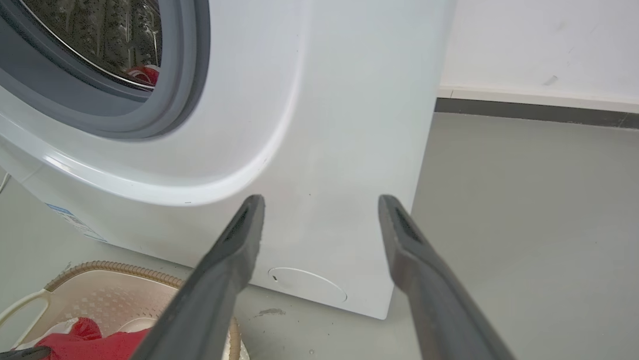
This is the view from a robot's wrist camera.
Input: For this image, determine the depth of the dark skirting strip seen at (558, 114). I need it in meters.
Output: ~0.703m
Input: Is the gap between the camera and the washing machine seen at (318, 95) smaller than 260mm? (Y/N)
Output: Y
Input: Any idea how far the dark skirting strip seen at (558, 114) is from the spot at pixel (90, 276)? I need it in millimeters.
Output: ~1012mm
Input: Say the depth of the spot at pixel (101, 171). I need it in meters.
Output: ~0.364m
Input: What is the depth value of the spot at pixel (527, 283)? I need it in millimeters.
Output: ~463mm
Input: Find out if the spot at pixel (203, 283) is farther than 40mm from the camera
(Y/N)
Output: Y
